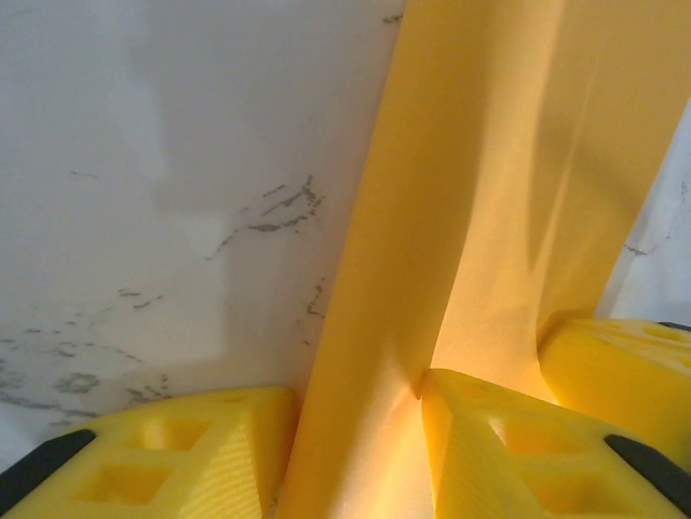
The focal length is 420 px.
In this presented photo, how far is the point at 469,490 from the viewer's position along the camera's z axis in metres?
0.063

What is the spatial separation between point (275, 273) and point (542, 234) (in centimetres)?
6.4

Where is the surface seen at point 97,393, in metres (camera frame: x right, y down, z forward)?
(-0.041, 0.023, 0.070)

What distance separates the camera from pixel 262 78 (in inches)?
2.50

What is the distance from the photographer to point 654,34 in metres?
0.092

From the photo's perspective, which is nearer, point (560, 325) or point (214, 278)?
point (214, 278)

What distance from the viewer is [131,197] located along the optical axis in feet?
0.203

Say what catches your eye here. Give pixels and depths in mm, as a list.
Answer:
- paper (464, 195): 79 mm

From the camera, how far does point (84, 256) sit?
0.062 meters

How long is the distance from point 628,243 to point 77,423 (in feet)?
0.451

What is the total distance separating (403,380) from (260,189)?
0.157 feet

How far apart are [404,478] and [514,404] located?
1.91 inches

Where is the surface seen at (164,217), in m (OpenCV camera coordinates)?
(-0.028, -0.006, 0.065)

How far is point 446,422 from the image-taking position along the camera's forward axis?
0.247 ft

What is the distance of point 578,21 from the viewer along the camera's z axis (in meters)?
0.082

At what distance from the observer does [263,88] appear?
64mm

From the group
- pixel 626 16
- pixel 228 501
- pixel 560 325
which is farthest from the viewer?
pixel 560 325
